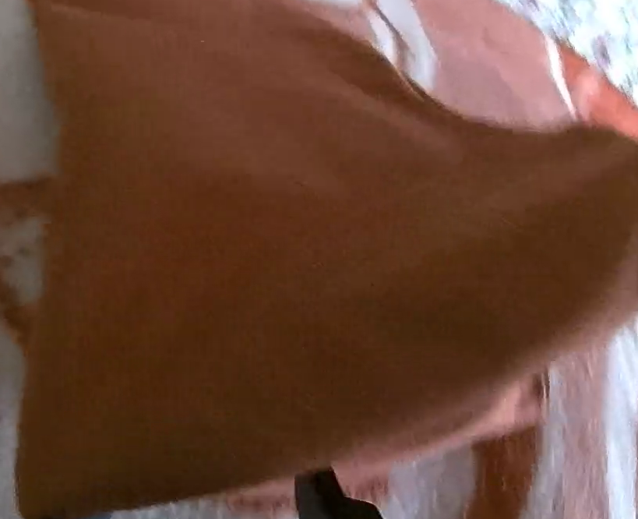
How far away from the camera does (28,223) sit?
0.169 metres

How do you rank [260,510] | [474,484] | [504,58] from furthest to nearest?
[504,58], [474,484], [260,510]

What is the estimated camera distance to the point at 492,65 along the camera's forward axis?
49.2 cm

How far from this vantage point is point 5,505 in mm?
110

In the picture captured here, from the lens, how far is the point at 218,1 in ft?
0.918

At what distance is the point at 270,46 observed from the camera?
0.886 ft

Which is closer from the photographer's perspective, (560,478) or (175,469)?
(175,469)

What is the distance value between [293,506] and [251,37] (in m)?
0.249

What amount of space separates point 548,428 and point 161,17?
0.314 m

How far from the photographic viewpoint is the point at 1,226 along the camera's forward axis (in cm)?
16.2

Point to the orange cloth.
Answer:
(276, 280)

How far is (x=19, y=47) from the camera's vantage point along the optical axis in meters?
0.221

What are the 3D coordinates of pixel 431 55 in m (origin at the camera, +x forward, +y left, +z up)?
(0.439, -0.118, 0.200)

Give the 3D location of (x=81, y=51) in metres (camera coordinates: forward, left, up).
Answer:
(0.204, 0.110, 0.109)

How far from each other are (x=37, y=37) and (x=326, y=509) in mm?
276

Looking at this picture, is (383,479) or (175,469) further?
(383,479)

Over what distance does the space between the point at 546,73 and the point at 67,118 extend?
0.558m

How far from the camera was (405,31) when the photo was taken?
1.439 ft
